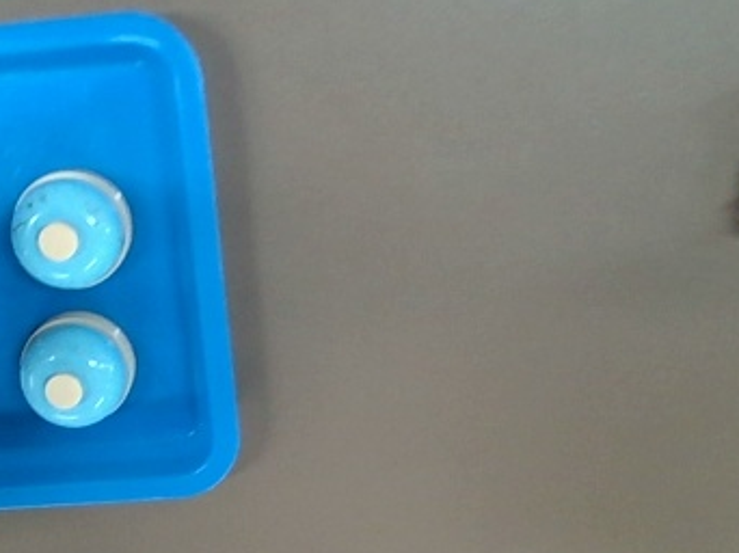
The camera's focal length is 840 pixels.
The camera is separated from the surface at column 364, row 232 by 46.7 centimeters.
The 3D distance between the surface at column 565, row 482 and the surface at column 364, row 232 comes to 19.6 centimeters.
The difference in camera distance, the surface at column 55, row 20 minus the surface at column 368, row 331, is -8.7 centimeters.
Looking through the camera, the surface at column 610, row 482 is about 51.8 centimeters away.
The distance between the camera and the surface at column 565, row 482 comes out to 51.5 centimeters.
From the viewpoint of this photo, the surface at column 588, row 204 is 47.6 centimeters away.
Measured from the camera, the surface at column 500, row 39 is 45.1 centimeters away.
